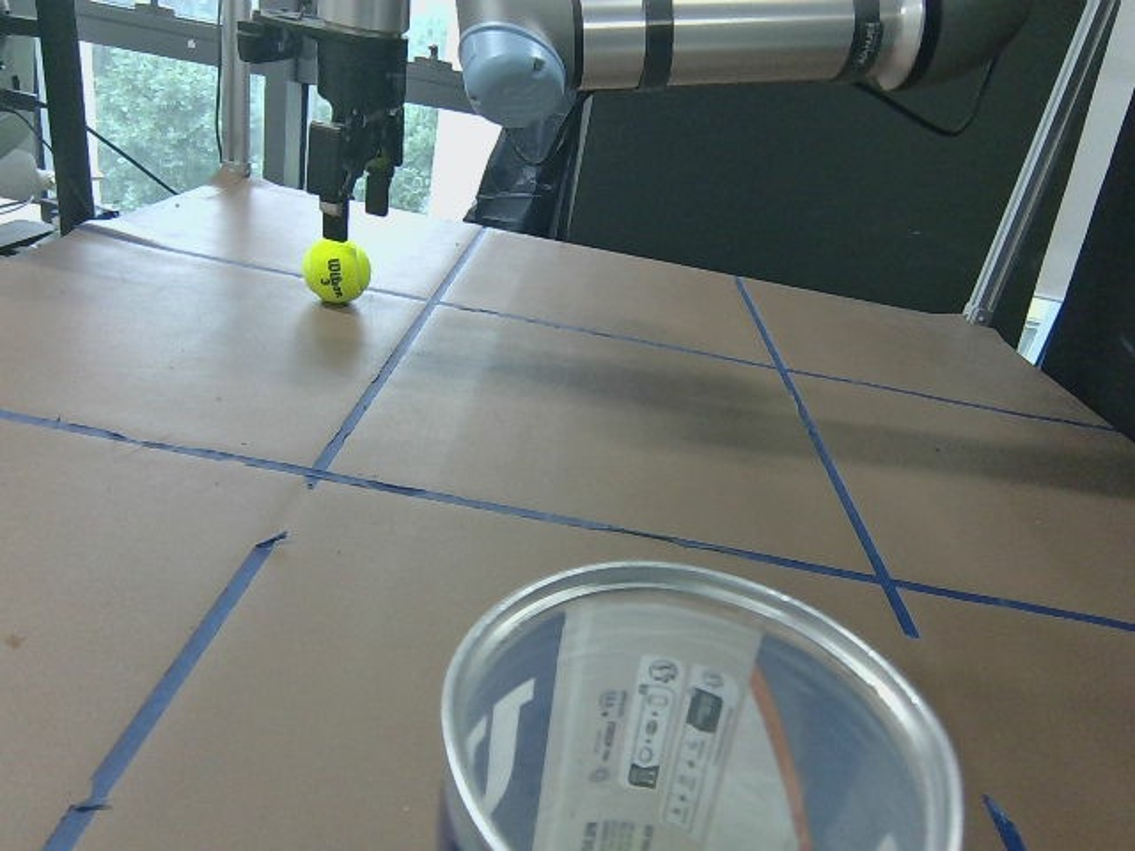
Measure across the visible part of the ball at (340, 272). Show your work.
True size ~ 6.5 cm
Edges: (304, 272), (369, 272)
Size in the image = 369 - 304 = 65 px
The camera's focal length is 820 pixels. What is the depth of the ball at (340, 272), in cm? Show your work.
Distance = focal length * true size / size in the image = 820 * 6.5 / 65 = 82.0 cm
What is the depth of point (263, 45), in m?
0.645
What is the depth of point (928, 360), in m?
1.082
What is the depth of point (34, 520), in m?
0.461
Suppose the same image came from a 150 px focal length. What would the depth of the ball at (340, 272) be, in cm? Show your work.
Distance = focal length * true size / size in the image = 150 * 6.5 / 65 = 15.0 cm
